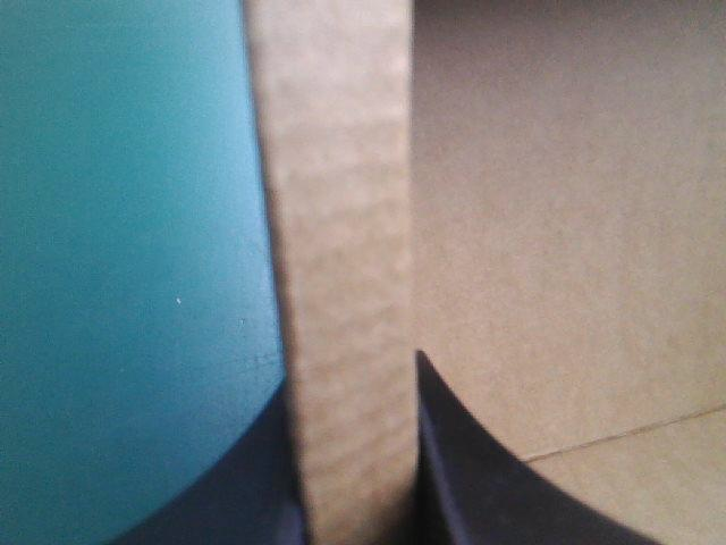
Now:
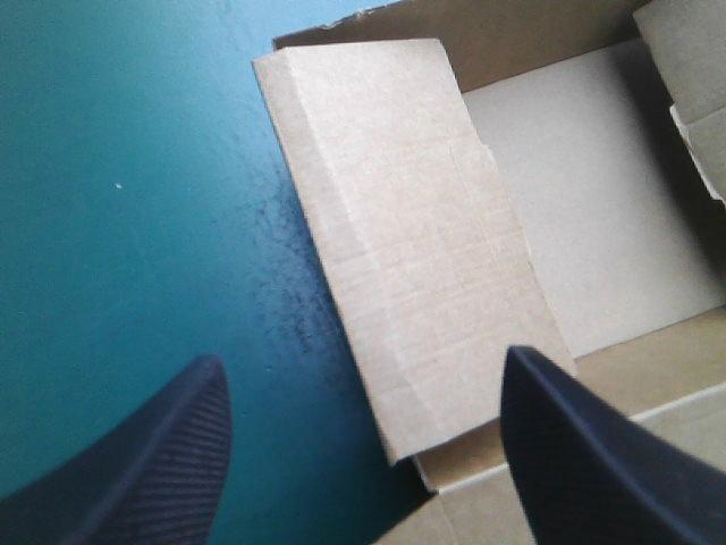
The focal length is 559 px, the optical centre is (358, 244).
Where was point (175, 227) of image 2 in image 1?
[202, 358]
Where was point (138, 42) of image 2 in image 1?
[220, 179]
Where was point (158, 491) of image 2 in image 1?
on the gripper
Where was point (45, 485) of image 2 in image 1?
on the gripper
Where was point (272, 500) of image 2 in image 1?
out of view
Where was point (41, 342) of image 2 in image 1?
[39, 442]
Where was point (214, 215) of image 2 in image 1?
[242, 355]
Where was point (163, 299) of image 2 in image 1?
[170, 428]
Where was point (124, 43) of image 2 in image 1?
[207, 177]
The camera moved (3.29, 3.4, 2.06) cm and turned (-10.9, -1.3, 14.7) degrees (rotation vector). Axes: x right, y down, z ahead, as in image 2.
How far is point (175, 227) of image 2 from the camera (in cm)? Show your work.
Match in image 1: (202, 358)
Lens distortion: small
Corrected for the turn = (202, 358) rotated by (10.9, 1.3, -14.7) degrees = (239, 284)
Parallax in x = 239 - 175 = 64 px
Pixels from centre = 239 - 358 = -119 px
Depth = (focal length * move right - pixels from centre * move ahead) / parallax = (559 * 3.29 - (-119) * 2.06) / 64 = (1839.11 - (-245.14)) / 64 = 2084.25 / 64 = 32.6 cm
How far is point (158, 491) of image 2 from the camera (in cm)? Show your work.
Match in image 1: it moves with the camera, so can't triangulate
Depth by eye ≈ 8.2 cm
